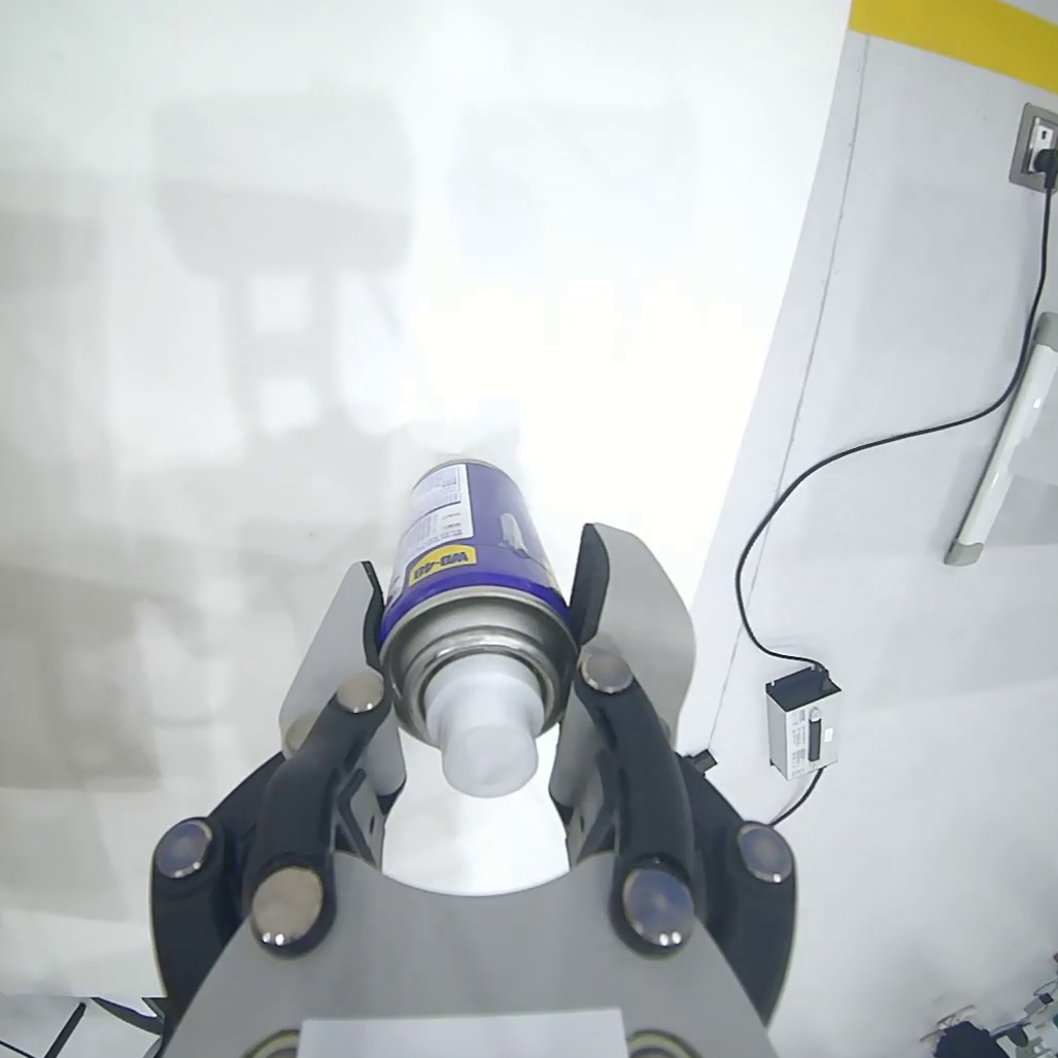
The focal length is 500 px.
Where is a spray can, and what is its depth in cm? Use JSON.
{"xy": [476, 655], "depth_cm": 9.1}
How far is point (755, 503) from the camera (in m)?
0.87
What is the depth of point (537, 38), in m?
0.13
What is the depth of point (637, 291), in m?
0.17
